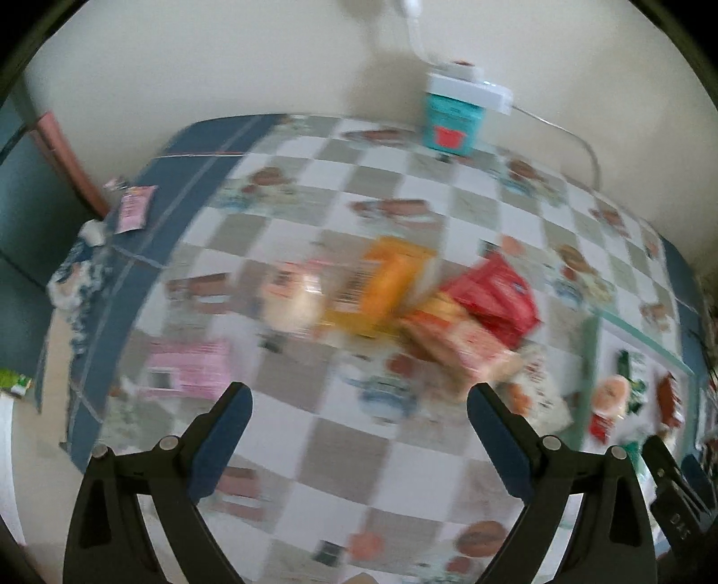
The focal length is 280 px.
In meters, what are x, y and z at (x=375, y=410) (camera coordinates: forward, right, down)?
(0.217, 0.015, 0.083)

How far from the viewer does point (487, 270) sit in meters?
0.224

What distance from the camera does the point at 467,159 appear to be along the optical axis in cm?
34.8

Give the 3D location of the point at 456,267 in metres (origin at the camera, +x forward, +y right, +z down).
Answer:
(0.270, 0.101, -0.043)

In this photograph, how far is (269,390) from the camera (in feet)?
0.739

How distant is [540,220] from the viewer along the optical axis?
29.8 cm

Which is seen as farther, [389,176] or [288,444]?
[389,176]

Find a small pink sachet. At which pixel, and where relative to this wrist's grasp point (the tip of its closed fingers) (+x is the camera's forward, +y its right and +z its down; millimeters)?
(133,209), offset (167, -346, -188)

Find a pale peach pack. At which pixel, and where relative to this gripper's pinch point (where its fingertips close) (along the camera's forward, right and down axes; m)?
(453,342), offset (0.068, 0.072, -0.010)

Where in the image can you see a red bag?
(494, 292)

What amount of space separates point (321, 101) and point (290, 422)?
499 mm

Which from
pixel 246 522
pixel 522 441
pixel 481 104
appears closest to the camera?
pixel 522 441

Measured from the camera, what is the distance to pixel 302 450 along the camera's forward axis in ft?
0.668

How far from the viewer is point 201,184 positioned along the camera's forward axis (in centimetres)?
34.4

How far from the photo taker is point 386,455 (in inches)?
7.92

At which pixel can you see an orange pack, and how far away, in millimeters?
(386,279), 218 millimeters

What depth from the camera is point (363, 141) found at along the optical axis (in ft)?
1.204

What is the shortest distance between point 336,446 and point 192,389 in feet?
0.428

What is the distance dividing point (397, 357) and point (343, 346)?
4.8cm

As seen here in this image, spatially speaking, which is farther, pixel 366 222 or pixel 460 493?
pixel 366 222

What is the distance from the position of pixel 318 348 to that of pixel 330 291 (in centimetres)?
5.2

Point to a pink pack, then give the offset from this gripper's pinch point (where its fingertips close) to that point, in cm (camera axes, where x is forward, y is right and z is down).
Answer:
(189,369), offset (6.7, -14.2, 1.6)
